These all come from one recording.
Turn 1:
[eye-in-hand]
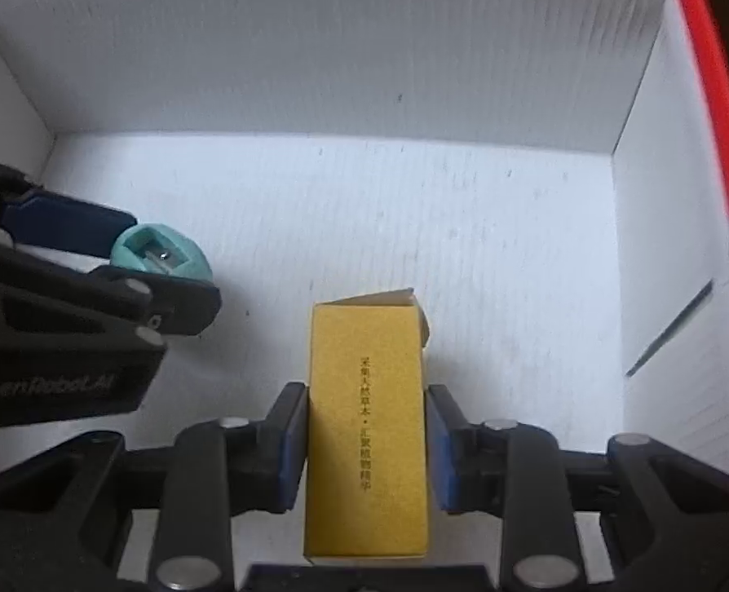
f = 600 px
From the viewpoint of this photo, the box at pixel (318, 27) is 206 millimeters away.
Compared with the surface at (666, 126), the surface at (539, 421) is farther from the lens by 32 millimeters.
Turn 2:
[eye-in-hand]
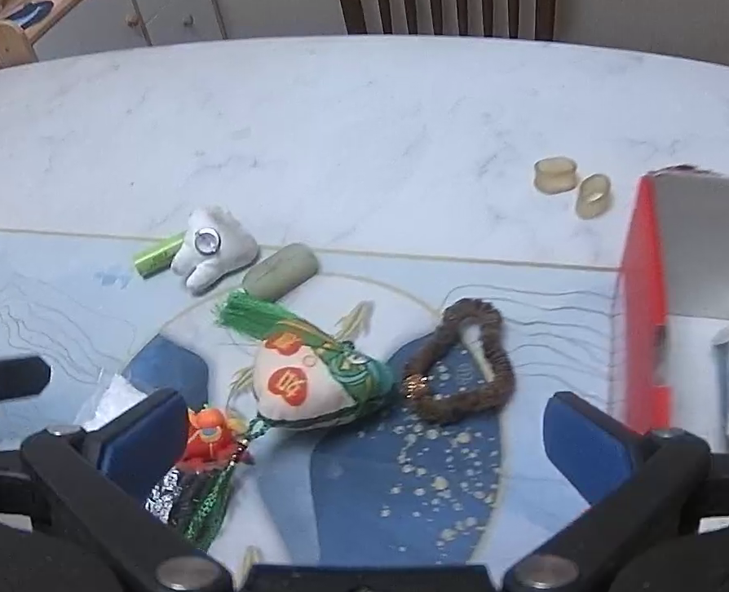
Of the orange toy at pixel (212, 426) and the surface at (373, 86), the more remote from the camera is the surface at (373, 86).
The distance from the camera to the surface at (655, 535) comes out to 70 millimeters.
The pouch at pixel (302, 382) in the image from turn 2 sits 310 millimeters from the camera.
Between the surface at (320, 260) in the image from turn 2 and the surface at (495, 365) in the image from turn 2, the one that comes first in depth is the surface at (495, 365) in the image from turn 2.
